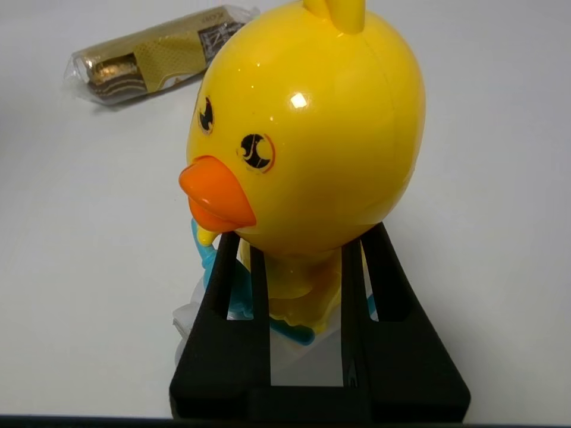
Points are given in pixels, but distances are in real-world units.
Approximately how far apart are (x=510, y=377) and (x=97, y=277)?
200mm

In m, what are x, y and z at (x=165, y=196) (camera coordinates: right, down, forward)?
(-0.070, -0.010, 0.222)

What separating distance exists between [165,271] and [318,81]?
14.1 centimetres

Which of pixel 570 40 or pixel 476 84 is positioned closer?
pixel 476 84

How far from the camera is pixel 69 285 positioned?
7.37 inches

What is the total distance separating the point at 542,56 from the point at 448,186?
0.590 feet

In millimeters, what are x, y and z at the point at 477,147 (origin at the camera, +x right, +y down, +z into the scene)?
(125, -44, 261)

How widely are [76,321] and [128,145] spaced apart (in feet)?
0.382

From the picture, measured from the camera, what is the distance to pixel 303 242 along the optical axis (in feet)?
0.342

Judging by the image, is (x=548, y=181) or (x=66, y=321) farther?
(x=548, y=181)

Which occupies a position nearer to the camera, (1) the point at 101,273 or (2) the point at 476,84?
(1) the point at 101,273

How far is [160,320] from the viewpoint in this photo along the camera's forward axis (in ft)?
0.590

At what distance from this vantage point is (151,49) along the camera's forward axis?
0.782 feet

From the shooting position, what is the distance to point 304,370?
0.176 m

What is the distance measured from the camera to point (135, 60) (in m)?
0.237

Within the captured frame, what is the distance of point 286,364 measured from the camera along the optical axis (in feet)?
0.584

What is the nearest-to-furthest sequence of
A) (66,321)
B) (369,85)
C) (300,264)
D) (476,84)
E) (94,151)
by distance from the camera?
(369,85) → (300,264) → (66,321) → (94,151) → (476,84)

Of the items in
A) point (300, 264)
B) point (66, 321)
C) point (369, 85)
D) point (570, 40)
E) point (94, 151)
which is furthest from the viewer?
point (570, 40)

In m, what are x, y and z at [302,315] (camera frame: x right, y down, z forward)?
(0.006, 0.036, 0.137)

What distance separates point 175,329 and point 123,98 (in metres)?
0.160

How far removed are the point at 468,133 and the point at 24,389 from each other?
291 mm

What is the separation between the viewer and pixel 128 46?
0.765 ft

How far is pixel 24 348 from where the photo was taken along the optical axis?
6.63 inches
